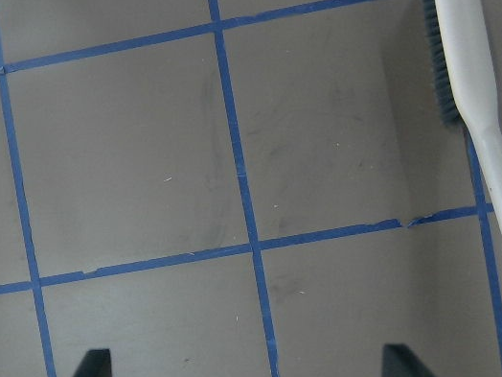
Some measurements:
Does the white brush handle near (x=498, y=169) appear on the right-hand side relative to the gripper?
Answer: Yes
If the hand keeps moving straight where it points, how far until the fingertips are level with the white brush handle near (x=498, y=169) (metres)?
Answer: 0.245
